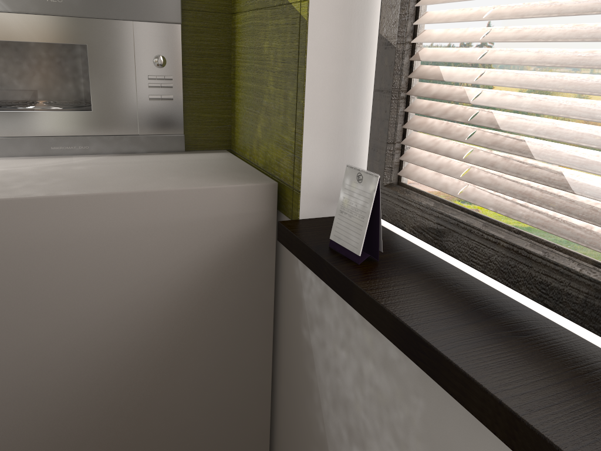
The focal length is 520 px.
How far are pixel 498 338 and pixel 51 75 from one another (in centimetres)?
131

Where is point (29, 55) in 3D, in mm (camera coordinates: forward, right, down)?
(1386, -723, -452)

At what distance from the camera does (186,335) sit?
132 centimetres

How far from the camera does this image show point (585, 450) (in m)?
0.53

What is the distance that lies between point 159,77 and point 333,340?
930 millimetres

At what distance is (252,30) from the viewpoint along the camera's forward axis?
4.66ft

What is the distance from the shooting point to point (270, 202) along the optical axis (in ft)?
4.27

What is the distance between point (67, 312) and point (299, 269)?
1.77 ft

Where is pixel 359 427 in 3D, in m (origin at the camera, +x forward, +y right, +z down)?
(1.05, 0.12, 0.41)

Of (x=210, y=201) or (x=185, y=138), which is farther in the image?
(x=185, y=138)

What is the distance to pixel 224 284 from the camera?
4.33 feet

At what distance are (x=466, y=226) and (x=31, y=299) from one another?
36.4 inches

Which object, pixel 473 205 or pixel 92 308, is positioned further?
pixel 473 205

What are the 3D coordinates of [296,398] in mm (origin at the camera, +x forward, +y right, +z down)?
(1365, -12, 453)

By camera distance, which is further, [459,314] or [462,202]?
[462,202]

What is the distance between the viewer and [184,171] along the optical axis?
4.47ft

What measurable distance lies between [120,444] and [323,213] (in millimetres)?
792

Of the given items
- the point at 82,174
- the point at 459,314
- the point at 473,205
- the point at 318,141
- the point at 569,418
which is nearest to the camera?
the point at 569,418

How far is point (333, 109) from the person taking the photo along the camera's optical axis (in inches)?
46.9

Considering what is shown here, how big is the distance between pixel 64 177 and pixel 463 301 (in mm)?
951

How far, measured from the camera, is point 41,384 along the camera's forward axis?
3.96 ft

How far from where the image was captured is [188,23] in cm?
153

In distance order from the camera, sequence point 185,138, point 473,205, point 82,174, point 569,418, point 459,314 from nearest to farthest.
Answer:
point 569,418 < point 459,314 < point 82,174 < point 185,138 < point 473,205
